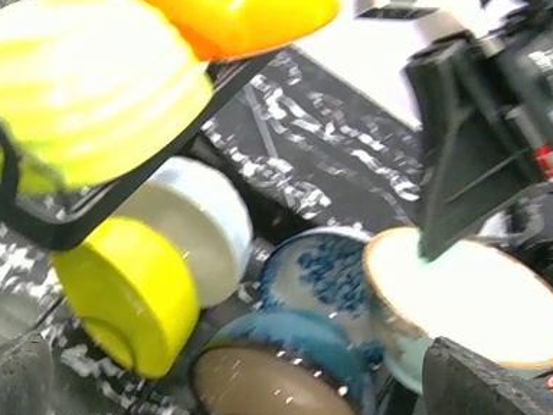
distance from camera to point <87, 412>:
16.0 in.
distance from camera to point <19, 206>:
7.8 in.
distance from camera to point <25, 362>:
4.8 in.
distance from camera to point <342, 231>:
17.8 in.
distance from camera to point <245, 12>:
11.6 in.
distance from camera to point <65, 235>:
8.0 in.
